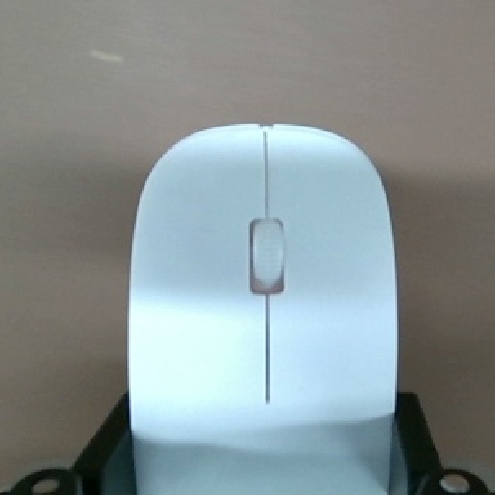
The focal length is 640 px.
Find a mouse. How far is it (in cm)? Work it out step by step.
Location: (263, 275)
Endpoints: (128, 347), (396, 347)
Span in the image = 396 - 128 = 268 px
Real span ~ 5.7 cm
Distance = focal length * real span / span in the image = 640 * 5.7 / 268 = 13.6 cm
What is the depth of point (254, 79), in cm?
20.6
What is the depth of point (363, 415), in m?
0.138
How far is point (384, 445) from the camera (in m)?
0.141
